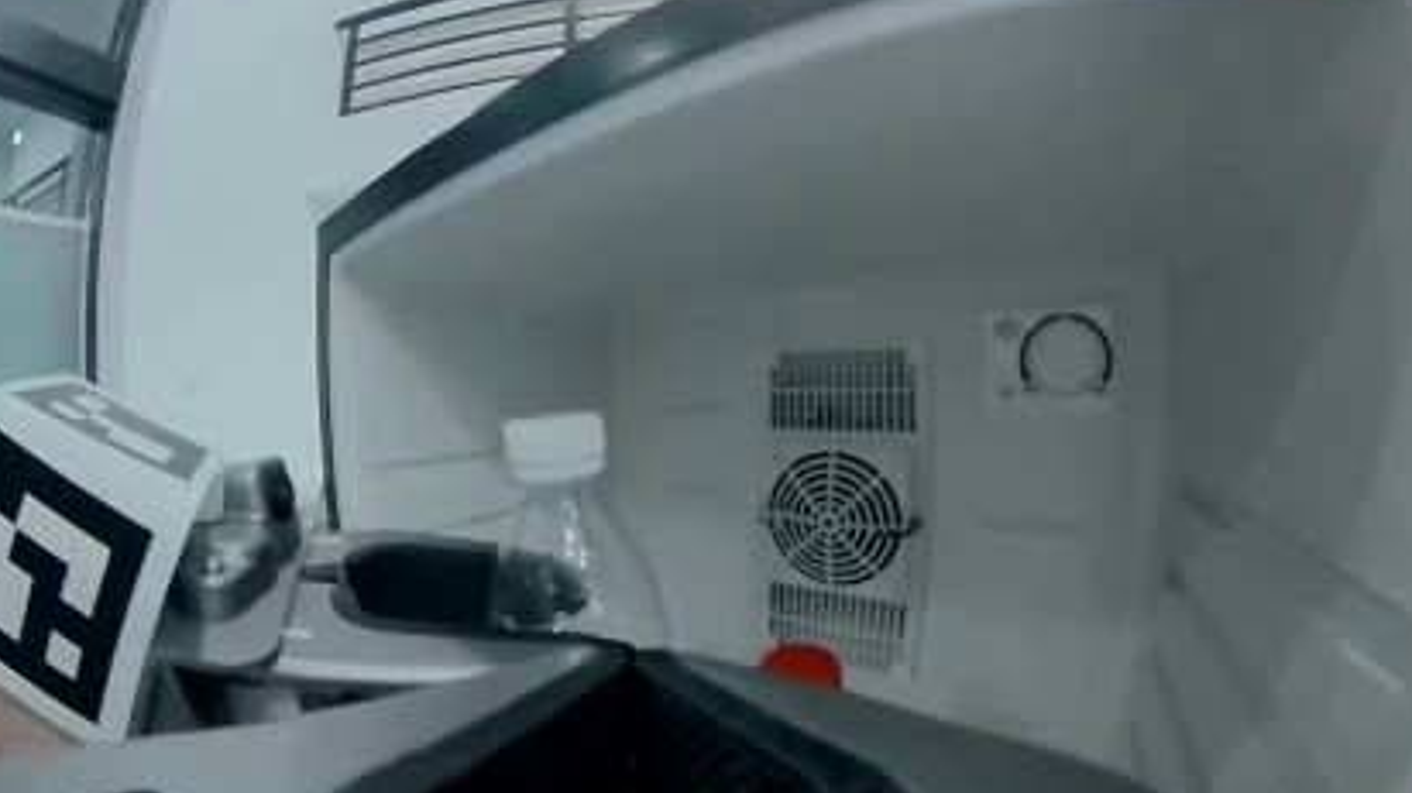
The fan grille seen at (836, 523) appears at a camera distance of 28.4 cm.
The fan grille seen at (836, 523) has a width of 8.2 cm.
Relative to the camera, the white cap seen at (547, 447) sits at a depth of 15.8 cm.
